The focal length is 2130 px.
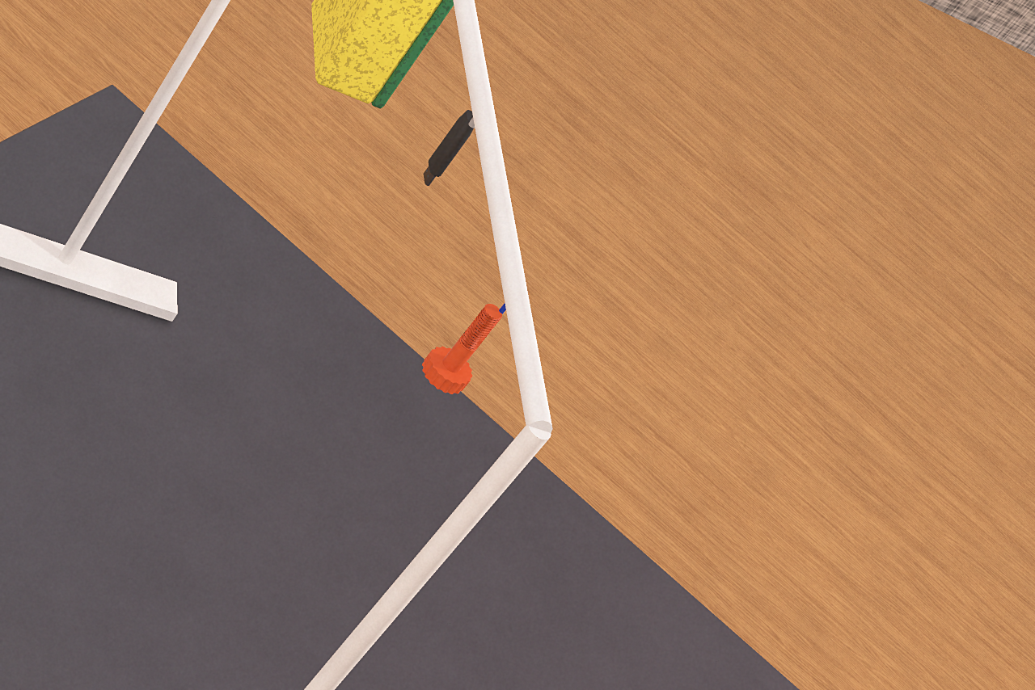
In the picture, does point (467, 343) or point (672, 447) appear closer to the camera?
point (467, 343)

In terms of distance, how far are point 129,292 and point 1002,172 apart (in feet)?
9.237

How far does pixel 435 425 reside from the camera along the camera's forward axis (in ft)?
4.906

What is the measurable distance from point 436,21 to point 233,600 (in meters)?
0.414

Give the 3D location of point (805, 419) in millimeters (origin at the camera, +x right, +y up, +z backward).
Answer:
(408, -106, -3015)

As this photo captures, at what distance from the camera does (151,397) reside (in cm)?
136.0

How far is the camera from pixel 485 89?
88.6 centimetres

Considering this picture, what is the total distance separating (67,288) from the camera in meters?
1.384

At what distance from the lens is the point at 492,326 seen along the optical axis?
31.96 inches

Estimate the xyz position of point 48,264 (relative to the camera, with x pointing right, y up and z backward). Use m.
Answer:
(-0.302, 0.052, -1.373)

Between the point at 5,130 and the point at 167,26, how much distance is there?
0.388 meters

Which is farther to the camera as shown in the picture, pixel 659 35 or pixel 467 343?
pixel 659 35

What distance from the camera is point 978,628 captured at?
289.7 cm

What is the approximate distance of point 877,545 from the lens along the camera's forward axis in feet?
9.513

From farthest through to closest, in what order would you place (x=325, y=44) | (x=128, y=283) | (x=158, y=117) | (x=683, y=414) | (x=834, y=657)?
(x=683, y=414) > (x=834, y=657) > (x=128, y=283) > (x=158, y=117) > (x=325, y=44)

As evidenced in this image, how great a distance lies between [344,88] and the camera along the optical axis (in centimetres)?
106.5
